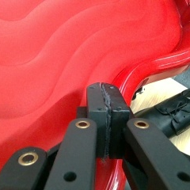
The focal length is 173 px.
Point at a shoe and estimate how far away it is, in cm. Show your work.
Pixel: (185, 108)
Edges: (172, 96), (186, 128)
Size in the image = sqrt((186 - 172)**2 + (128 - 96)**2) = 35 px
Actual size ~ 8.2 cm
Depth = focal length * actual size / size in the image = 173 * 8.2 / 35 = 40.5 cm
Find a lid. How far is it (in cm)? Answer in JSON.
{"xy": [15, 79], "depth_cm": 11.9}
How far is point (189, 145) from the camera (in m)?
0.452
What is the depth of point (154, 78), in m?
0.144
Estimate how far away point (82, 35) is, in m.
0.142
